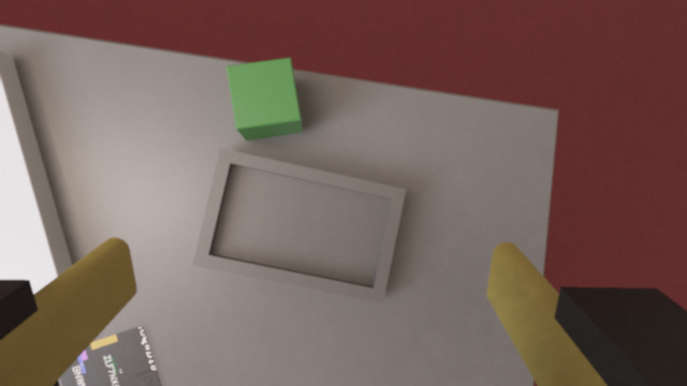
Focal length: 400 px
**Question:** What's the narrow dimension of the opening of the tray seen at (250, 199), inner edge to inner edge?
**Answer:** 2 in

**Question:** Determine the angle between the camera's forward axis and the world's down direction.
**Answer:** 6 deg

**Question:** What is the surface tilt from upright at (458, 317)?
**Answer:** 90 deg

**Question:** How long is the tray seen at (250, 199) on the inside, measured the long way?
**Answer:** 4 in

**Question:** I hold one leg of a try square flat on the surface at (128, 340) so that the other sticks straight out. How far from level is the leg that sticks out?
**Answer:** 90 deg

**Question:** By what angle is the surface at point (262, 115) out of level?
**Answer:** 0 deg

